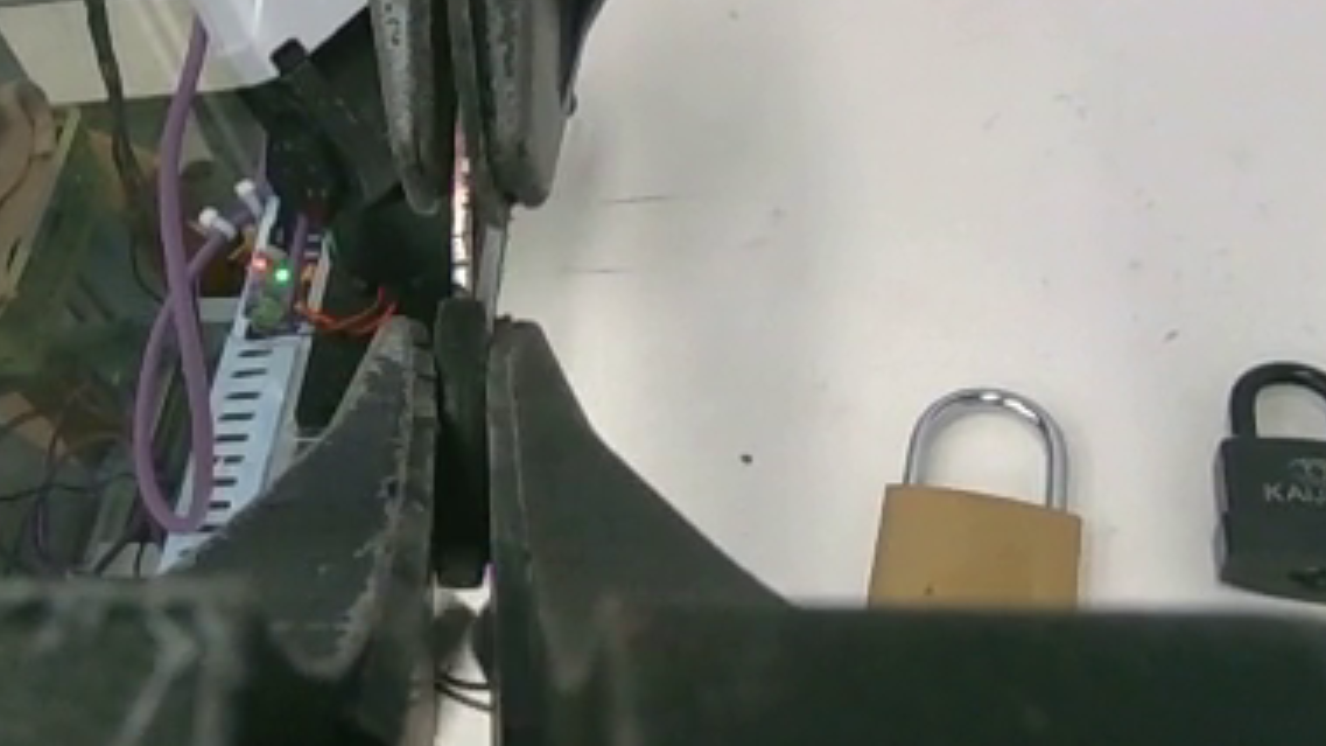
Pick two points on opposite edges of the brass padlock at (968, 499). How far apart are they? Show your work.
Physical size ≈ 6.3 cm
Edges: (886, 499), (1065, 499)
Size in the image = 1065 - 886 = 179 px
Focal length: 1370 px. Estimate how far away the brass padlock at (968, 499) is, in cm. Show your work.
Depth = focal length · physical size / size in the image = 1370 · 6.3 / 179 = 48.2 cm
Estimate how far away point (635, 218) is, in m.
0.62
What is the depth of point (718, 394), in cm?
55.3
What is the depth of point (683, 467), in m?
0.53
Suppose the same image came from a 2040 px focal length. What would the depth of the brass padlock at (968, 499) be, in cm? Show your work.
Depth = focal length · physical size / size in the image = 2040 · 6.3 / 179 = 71.8 cm
